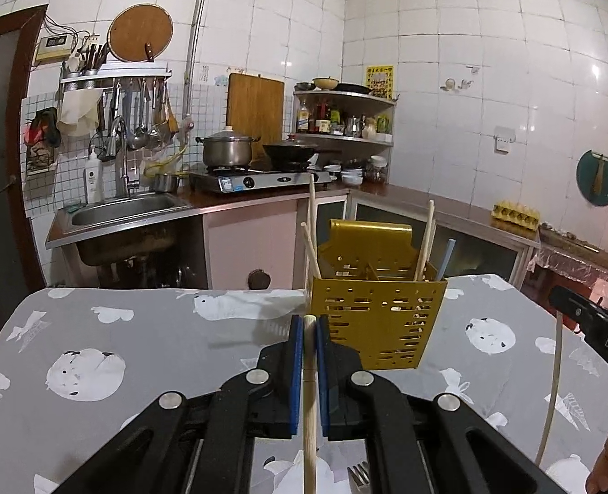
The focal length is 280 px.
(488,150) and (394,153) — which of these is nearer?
(488,150)

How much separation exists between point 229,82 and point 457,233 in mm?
1535

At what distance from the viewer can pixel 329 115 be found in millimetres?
1854

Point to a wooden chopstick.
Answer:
[310,455]

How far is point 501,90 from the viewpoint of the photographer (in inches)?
48.84

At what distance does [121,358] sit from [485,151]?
6.512ft

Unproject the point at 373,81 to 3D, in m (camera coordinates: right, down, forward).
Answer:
(0.540, -1.315, 1.891)

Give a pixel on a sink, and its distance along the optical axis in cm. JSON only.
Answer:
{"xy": [128, 221], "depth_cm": 80.3}

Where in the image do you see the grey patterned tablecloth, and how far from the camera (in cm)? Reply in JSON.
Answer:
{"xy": [128, 329], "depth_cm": 33.2}

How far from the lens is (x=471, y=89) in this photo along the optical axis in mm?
1389

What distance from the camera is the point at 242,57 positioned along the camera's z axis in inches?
56.34

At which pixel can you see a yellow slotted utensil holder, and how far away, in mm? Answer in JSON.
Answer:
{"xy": [379, 318], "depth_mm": 288}

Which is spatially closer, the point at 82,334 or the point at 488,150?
the point at 82,334

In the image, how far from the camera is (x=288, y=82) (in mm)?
1743

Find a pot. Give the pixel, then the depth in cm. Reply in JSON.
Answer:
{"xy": [230, 151], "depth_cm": 121.3}

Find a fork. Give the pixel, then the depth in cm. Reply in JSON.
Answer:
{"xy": [362, 480], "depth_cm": 17.7}

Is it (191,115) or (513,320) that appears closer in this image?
(513,320)

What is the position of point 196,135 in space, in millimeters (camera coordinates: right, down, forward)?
(-614, -640, 1425)

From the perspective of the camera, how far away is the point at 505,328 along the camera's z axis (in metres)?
0.387

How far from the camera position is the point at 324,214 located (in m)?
1.539

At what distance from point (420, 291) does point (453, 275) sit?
1232mm

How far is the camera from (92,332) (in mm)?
304

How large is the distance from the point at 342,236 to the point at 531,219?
1.418 m
